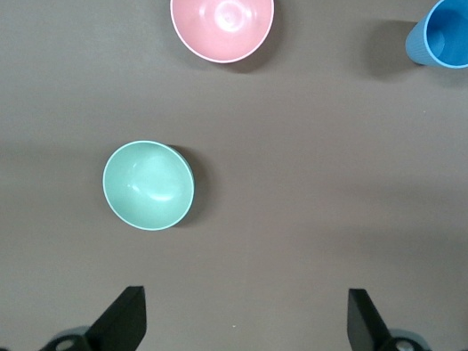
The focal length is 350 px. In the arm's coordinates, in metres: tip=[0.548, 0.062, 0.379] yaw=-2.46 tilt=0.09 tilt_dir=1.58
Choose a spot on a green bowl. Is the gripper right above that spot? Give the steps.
Green bowl: at (147, 177)
Going straight down, the gripper lands at: (276, 164)
Offset right in the picture ≈ -0.206 m
Offset up in the picture ≈ -0.020 m
Picture right, in the arm's axes = (cos(yaw), sin(yaw)) = (cos(-2.46), sin(-2.46)) = (-0.777, -0.630)
Picture up, in the arm's axes = (-sin(yaw), cos(yaw)) = (0.630, -0.777)
Move = offset right × picture right + offset up × picture up = -0.206 × (-0.777, -0.630) + (-0.020) × (0.630, -0.777) = (0.147, 0.145) m
New position = tip + move = (0.548, 0.062) + (0.147, 0.145) = (0.695, 0.207) m
Length of the move = √(0.147² + 0.145²) = 0.206 m
Lined up (within 0.02 m)? 0.206 ≥ 0.02, so no
